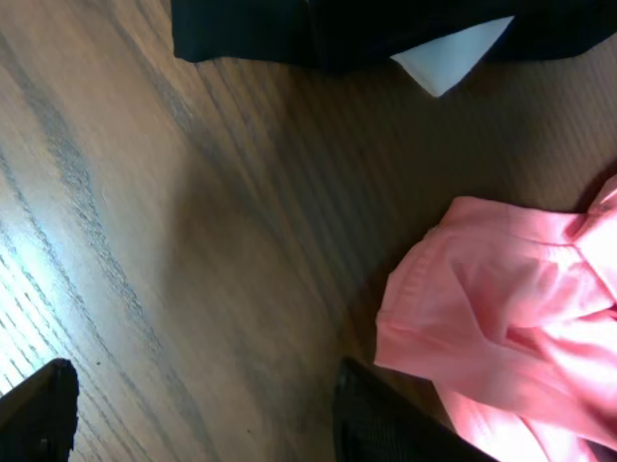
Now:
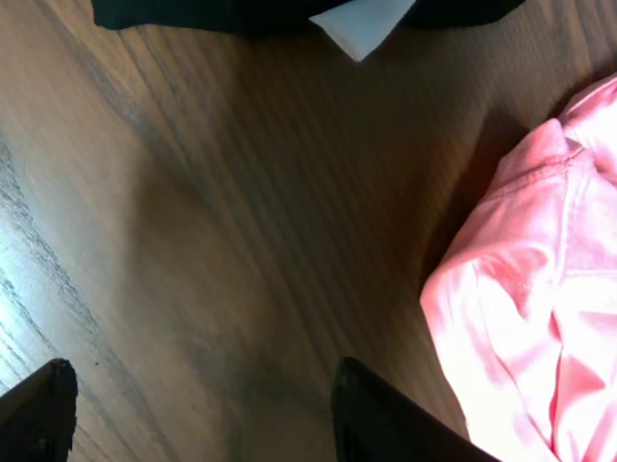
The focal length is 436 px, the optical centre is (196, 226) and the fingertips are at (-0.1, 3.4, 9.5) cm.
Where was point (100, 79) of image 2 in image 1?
[176, 108]
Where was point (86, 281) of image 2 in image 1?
[151, 299]
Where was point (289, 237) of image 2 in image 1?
[352, 264]
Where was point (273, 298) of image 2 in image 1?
[333, 324]
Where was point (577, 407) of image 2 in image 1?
out of view
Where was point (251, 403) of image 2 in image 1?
[307, 433]
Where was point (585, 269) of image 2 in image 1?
out of view
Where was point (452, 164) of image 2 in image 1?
[525, 195]
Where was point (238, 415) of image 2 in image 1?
[292, 444]
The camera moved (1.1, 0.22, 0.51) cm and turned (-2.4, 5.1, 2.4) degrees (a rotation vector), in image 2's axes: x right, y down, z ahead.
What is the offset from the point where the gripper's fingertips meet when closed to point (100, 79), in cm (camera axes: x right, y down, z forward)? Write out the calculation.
In image 1: (176, 108)
Lens distortion: small
Without the rotation = (176, 108) rotated by (2.4, -5.1, -2.4) degrees = (131, 89)
Parallax in x = 131 - 100 = 31 px
Pixels from centre = 131 - 196 = -65 px
Depth = (focal length · move right - pixels from centre · move ahead) / parallax = (436 · 1.1 - (-65) · 0.51) / 31 = (479.6 - (-33.15)) / 31 = 512.75 / 31 = 16.5 cm
Right of the camera = (x - centre x) · depth / focal length = (100 - 196) · 16.5 / 436 = -3.6 cm
Down from the camera = (y - centre y) · depth / focal length = (79 - 226) · 16.5 / 436 = -5.6 cm
From the fingertips = (right, down, depth) - fingertips = (-3.6, -5.6, 16.5) - (-0.1, 3.4, 9.5) = (-3.5, -9.0, 7.0) cm
Would the fingertips close on that exact spot? no
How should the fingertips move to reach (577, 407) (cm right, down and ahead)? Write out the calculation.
In image 1: out of view, so can't triangulate
Depth by eye ≈ 21.1 cm
Right of the camera ≈ 18.7 cm
Down from the camera ≈ 8.9 cm
From the fingertips = (right, down, depth) - fingertips = (18.7, 8.9, 21.1) - (-0.1, 3.4, 9.5) = (18.8, 5.5, 11.6) cm
Would the fingertips close on that exact spot? no
